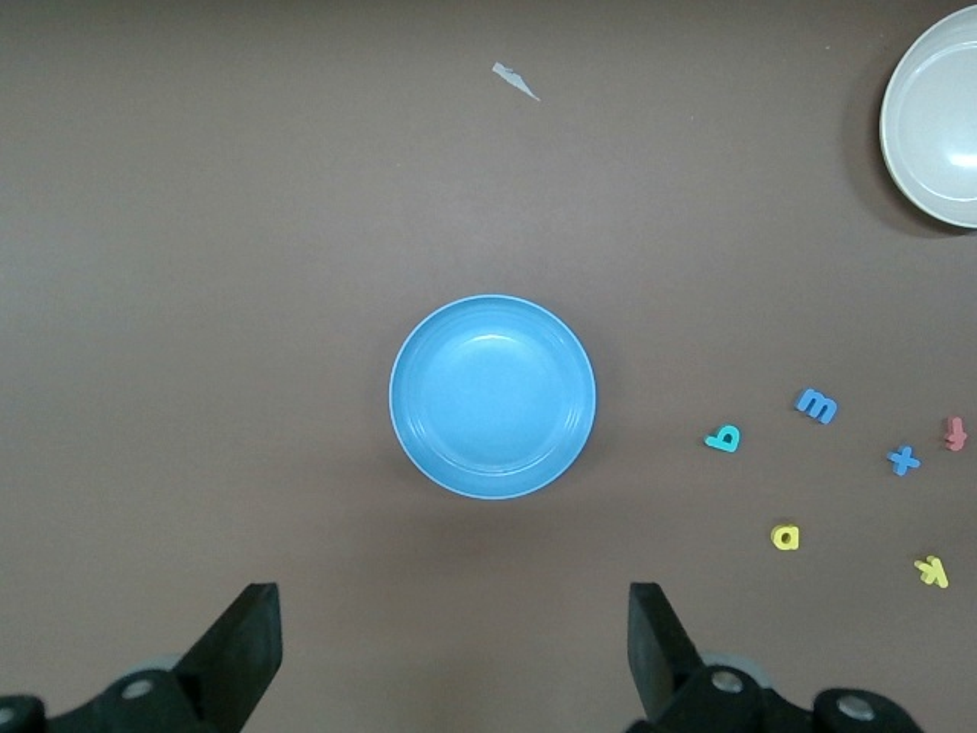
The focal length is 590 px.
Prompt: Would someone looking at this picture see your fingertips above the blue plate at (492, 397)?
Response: no

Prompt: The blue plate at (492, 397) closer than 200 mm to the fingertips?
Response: no

